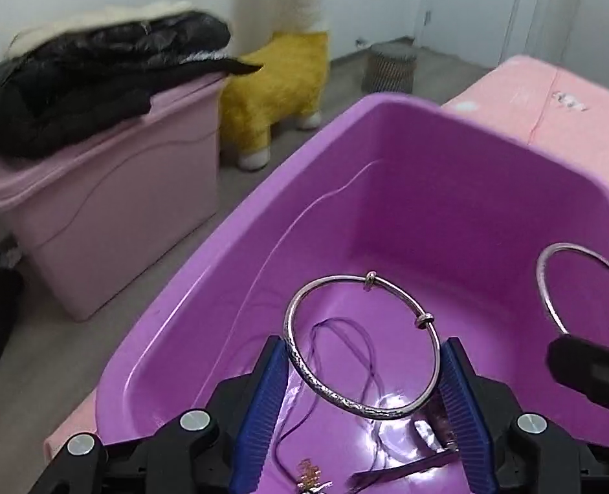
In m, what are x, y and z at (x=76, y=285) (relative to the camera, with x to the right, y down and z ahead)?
(-0.565, 0.092, 0.859)

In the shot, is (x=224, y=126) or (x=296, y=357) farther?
(x=224, y=126)

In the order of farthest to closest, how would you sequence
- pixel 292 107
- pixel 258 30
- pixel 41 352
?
pixel 258 30
pixel 292 107
pixel 41 352

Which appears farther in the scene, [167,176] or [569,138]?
[167,176]

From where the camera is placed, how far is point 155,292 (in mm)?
1013

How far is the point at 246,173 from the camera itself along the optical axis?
1376 millimetres

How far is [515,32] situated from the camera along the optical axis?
86.62 inches

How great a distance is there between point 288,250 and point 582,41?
224.7cm

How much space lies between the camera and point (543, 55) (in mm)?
2042

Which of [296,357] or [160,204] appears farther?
[160,204]

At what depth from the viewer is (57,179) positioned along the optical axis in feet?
2.230

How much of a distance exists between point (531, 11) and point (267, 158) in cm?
217.9

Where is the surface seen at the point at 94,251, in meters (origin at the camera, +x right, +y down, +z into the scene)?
(-0.510, 0.010, 0.866)

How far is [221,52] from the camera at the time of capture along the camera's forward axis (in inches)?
39.82

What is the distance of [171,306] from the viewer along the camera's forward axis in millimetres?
166

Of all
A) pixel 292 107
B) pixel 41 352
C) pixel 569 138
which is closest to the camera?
pixel 569 138

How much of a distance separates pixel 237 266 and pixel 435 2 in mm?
3070

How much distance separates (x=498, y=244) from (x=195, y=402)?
0.316 m

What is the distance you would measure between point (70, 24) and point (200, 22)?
35.5cm

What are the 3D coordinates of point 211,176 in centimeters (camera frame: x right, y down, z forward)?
(-27.2, -20.3, 112.2)

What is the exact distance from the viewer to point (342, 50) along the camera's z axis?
2.223 m

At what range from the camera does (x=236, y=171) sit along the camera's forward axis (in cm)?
138.4

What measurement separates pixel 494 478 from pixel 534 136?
2.754ft
